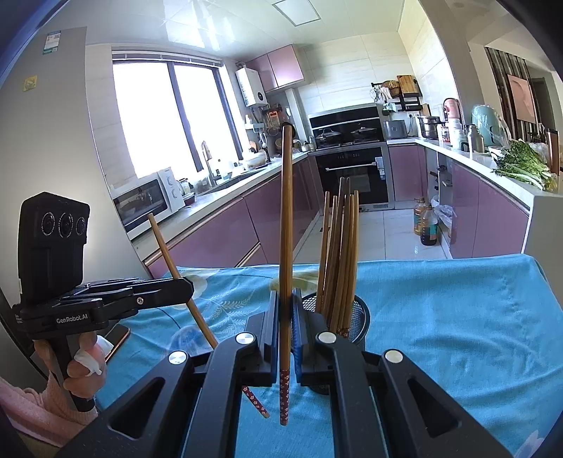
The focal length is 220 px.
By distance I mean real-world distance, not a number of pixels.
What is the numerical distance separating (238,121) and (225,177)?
2.874 ft

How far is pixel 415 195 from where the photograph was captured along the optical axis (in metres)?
1.94

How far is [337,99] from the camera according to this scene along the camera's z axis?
216.2cm

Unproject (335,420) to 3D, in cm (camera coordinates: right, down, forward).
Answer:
(1.5, 5.2, 4.7)

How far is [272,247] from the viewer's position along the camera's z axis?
4.795 feet

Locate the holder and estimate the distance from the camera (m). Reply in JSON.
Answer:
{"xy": [359, 317], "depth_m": 0.191}

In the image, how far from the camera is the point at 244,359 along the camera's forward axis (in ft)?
0.23

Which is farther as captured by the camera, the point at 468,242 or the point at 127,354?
the point at 468,242

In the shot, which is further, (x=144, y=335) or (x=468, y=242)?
(x=468, y=242)

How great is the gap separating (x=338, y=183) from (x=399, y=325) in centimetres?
217.7

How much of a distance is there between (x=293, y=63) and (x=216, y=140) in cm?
132.6

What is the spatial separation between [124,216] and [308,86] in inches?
101.29

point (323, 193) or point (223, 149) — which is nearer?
point (223, 149)

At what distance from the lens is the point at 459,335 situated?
0.19 metres

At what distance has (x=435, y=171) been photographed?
134.8cm

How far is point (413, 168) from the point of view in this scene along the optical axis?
5.935 feet

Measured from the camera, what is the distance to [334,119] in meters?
2.19

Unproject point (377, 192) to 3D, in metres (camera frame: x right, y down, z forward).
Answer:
(1.001, -0.547, 2.106)
